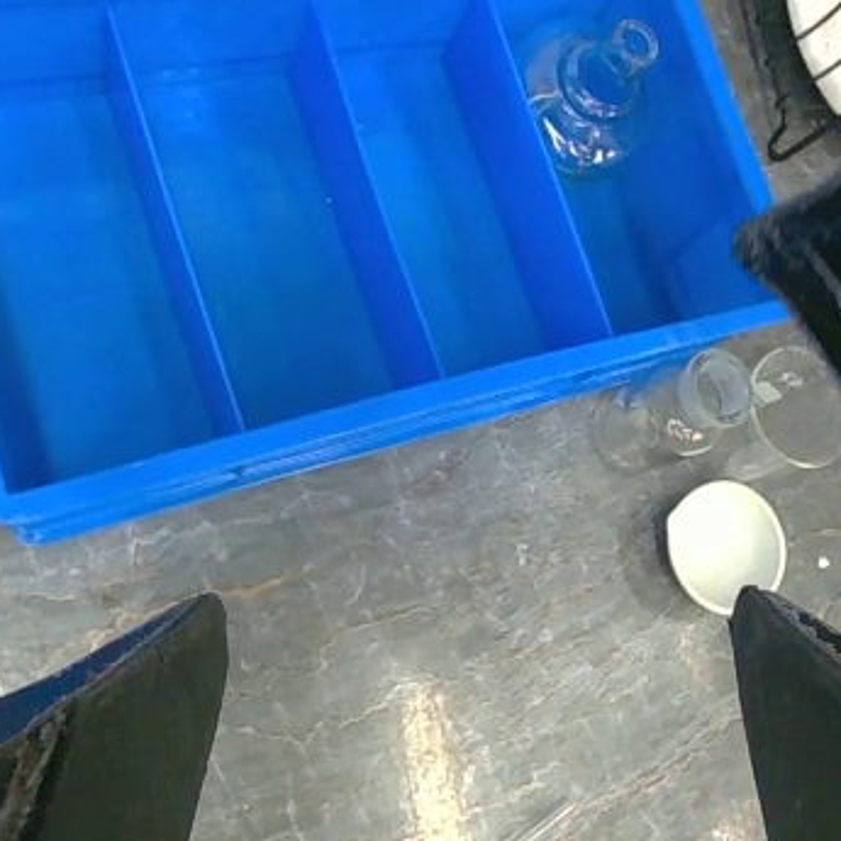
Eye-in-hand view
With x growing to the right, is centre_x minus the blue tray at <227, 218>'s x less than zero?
No.

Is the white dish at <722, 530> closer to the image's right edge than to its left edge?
Yes.

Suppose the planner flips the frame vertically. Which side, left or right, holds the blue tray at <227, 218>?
Left.

